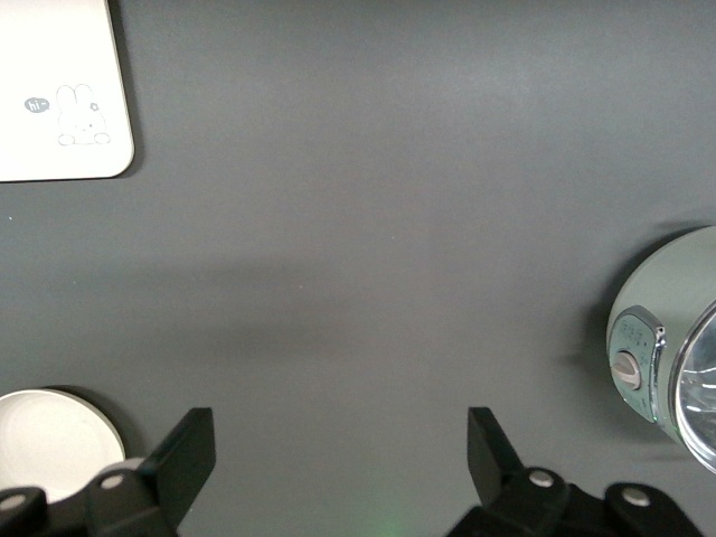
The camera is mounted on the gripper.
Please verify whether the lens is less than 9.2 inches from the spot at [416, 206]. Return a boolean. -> False
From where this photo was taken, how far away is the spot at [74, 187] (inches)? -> From the look of it, the spot at [74, 187] is 20 inches from the camera.
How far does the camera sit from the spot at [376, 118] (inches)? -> The z-distance from the camera to the spot at [376, 118] is 18 inches.
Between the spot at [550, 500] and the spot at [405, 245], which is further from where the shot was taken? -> Between the spot at [405, 245] and the spot at [550, 500], the one lying at greater depth is the spot at [405, 245].
